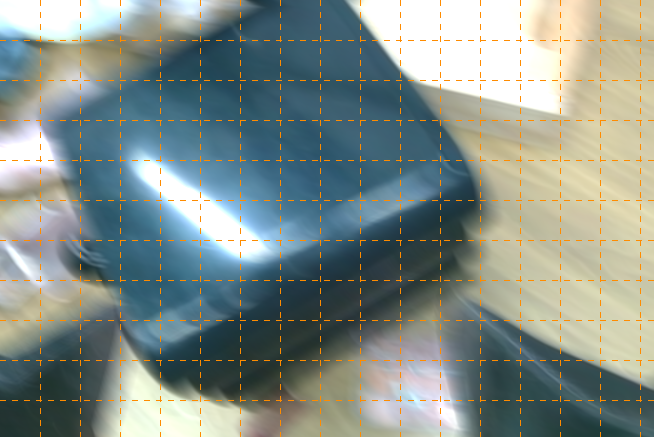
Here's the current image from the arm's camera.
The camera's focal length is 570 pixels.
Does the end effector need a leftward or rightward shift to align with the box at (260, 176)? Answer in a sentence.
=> From the hand's current position, the box at (260, 176) is to the left.
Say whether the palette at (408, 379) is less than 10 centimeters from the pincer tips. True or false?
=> false
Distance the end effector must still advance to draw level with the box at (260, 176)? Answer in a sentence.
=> Projected onto the approach axis, the distance from the fingertips to the box at (260, 176) comes to 13.1 centimeters.
